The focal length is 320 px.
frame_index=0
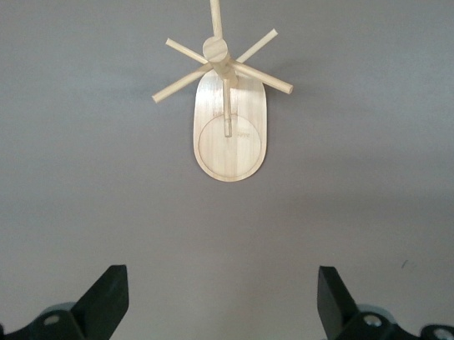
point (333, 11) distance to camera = 56.9 centimetres
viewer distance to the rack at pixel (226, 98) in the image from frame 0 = 44.6 centimetres
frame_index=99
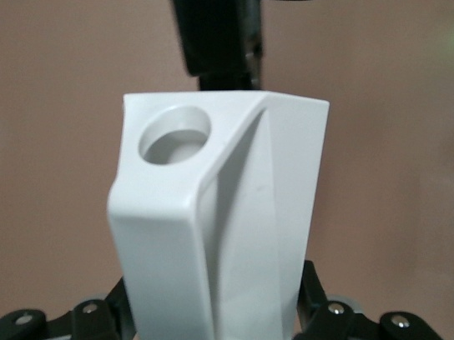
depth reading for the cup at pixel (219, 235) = 13.5 centimetres
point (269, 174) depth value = 13.1 centimetres
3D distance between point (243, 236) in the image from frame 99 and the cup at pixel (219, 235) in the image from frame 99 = 1.0 centimetres
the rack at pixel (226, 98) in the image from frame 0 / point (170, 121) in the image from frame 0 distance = 20.5 centimetres
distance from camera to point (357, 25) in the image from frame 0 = 56.9 centimetres
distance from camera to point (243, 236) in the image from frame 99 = 13.8 centimetres
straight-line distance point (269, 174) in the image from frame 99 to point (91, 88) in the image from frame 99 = 53.8 centimetres
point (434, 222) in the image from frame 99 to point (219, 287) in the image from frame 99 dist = 58.2 centimetres
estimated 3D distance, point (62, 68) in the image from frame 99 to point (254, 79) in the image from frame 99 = 50.7 centimetres
